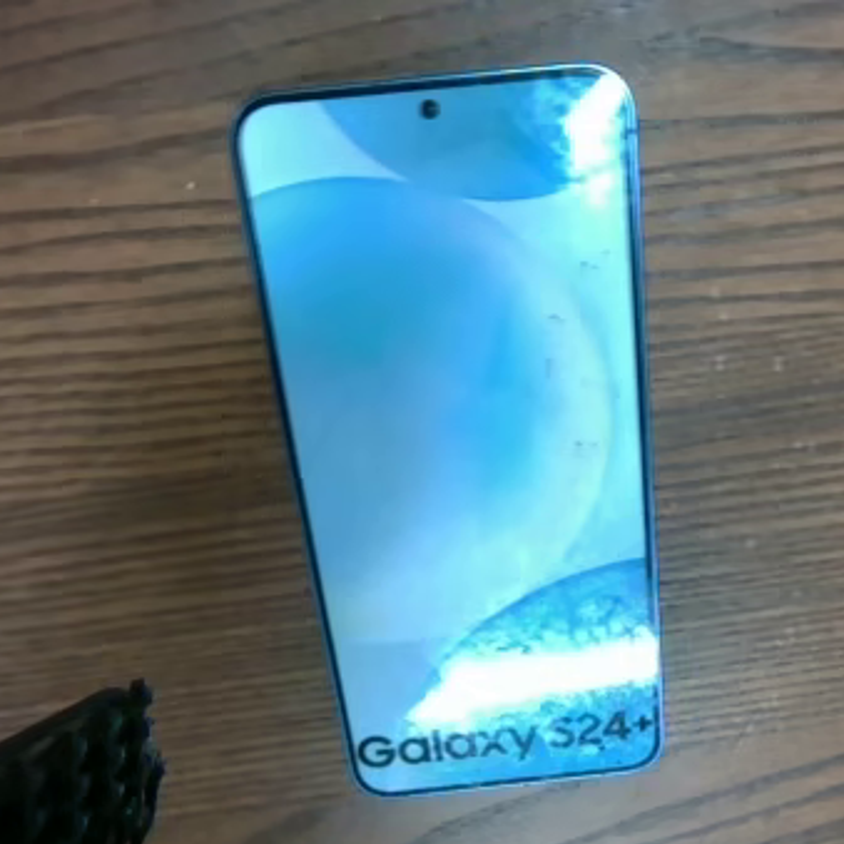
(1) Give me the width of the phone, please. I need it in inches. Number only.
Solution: 2.9
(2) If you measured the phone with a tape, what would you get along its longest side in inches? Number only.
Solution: 6.1
